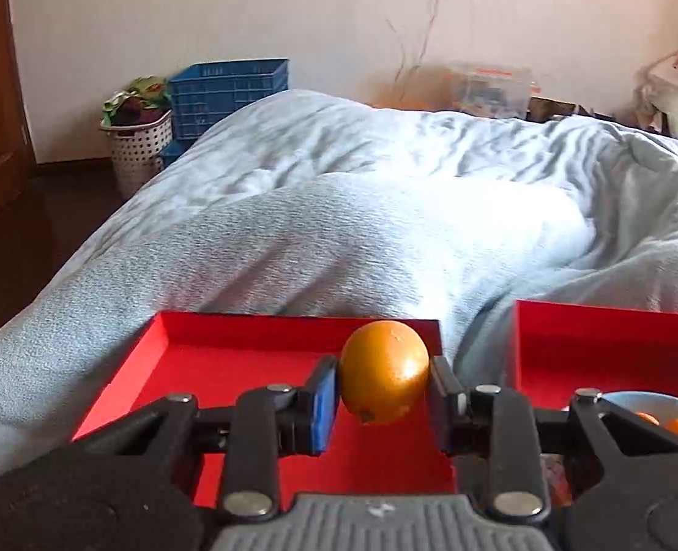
Weighing the blue crate seen at [229, 89] against the light blue blanket seen at [385, 220] for camera distance, the nearer is the light blue blanket.
By my estimate, the laundry basket seen at [137, 147] is 1.67 m from the camera.
Of the pair the spot at pixel [420, 477] and the spot at pixel [238, 71], the one farther out is the spot at pixel [238, 71].
